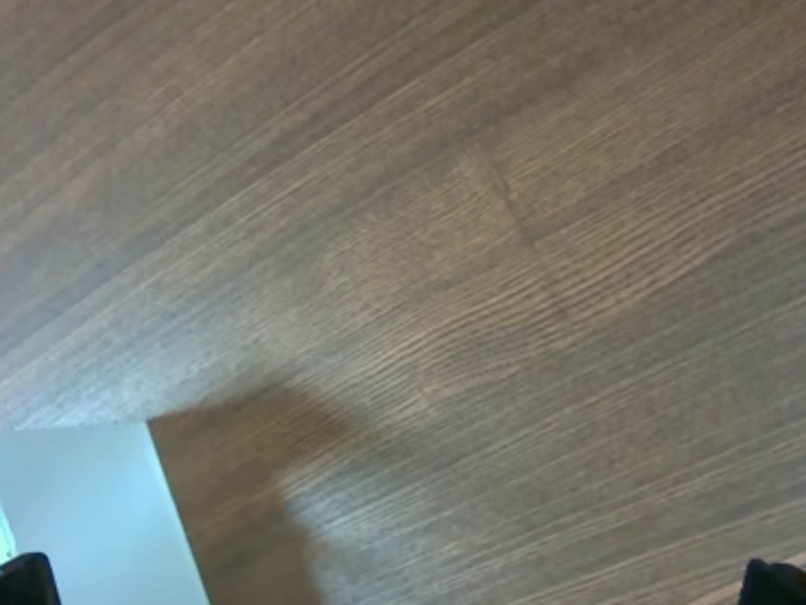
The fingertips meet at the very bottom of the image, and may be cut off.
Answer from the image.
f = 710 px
For alignment with the box near (77,479), is a left correction of the hand required? Answer in JSON.
Answer:
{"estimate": true}
What's the range from the camera to the box near (77,479)? (in millimeters) Answer in JSON.
Answer:
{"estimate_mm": 316}
